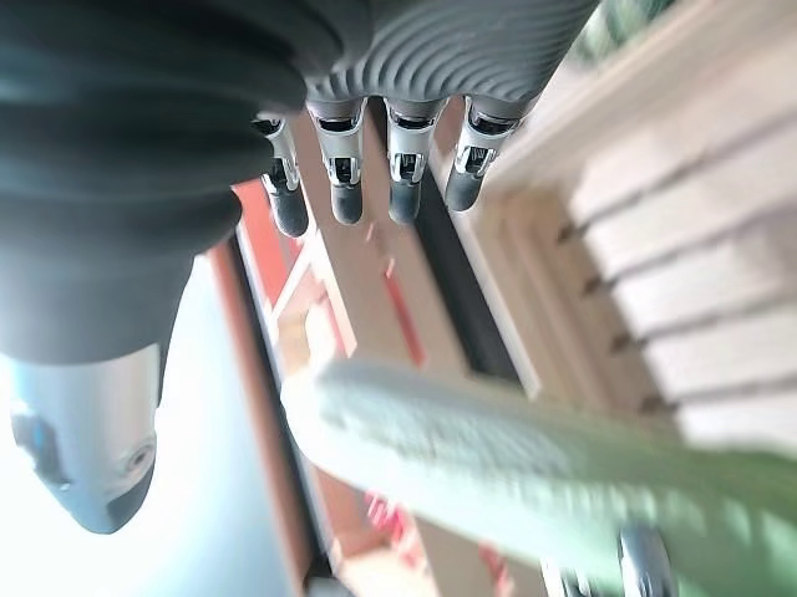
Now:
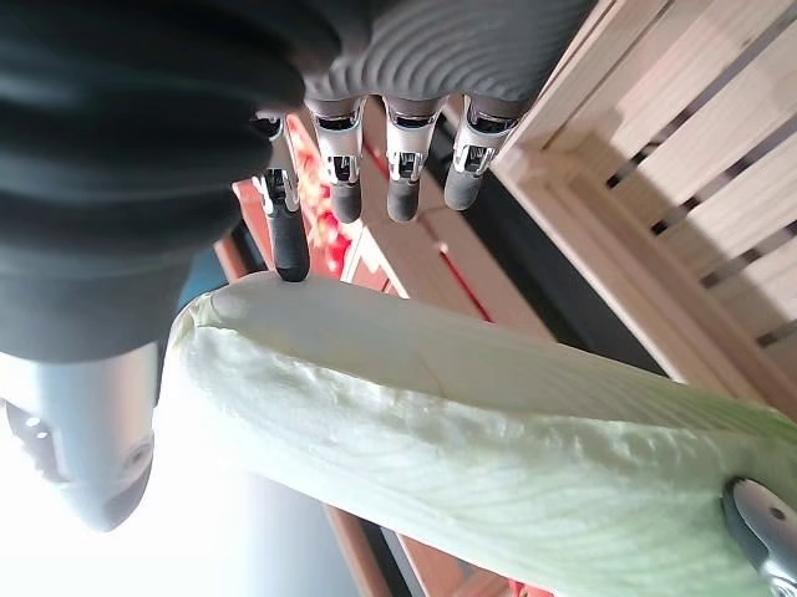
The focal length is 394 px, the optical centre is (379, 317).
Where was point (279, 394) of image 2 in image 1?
hidden
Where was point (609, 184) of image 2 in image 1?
[558, 240]
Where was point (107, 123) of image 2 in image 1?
on the gripper
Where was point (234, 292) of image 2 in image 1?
hidden
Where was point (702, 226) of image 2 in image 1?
[620, 304]
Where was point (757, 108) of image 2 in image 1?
[694, 214]
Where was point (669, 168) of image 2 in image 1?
[608, 243]
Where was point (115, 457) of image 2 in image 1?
on the gripper
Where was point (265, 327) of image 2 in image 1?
hidden
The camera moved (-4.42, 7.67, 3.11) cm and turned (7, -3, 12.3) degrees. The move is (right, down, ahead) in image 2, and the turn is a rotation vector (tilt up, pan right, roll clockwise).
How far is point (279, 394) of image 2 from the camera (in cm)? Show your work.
Match in image 1: hidden, so can't triangulate
Depth: about 13.6 cm
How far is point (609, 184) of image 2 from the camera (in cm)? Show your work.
Match in image 1: (558, 240)
Lens distortion: small
Corrected for the turn = (558, 240) rotated by (-7, 3, -12.3) degrees = (563, 249)
Disparity in y = 249 - 184 = 65 px
Pixels from centre = 249 - 317 = -68 px
Depth = (focal length * move down - pixels from centre * move ahead) / disparity = (394 * 7.67 - (-68) * 3.11) / 65 = (3021.98 - (-211.48)) / 65 = 3233.46 / 65 = 49.7 cm
